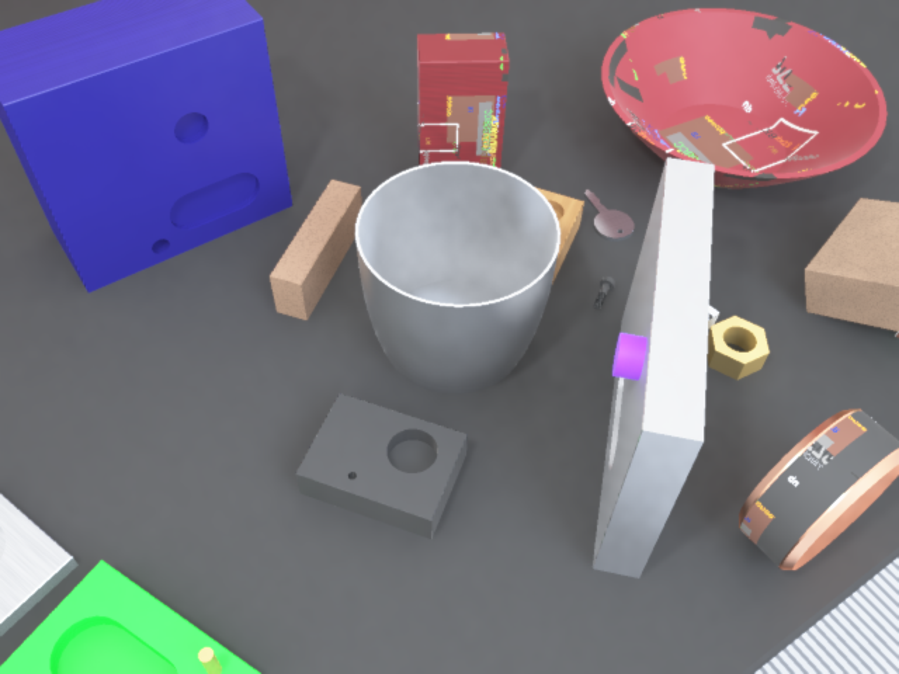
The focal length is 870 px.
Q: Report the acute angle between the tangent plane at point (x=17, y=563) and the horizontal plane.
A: ~0°
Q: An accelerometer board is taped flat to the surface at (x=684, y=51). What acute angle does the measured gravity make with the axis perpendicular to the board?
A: ~47°
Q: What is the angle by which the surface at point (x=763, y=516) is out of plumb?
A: ~13°
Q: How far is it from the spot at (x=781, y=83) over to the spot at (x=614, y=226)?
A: ~0.201 metres
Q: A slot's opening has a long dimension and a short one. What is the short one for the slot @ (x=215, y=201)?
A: ~0.030 metres
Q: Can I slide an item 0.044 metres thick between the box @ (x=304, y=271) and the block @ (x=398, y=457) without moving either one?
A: Yes
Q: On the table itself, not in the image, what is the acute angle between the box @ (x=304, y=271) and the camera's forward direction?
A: ~17°
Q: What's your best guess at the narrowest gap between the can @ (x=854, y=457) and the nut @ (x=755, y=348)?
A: ~0.070 metres
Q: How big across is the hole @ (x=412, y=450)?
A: ~0.028 metres
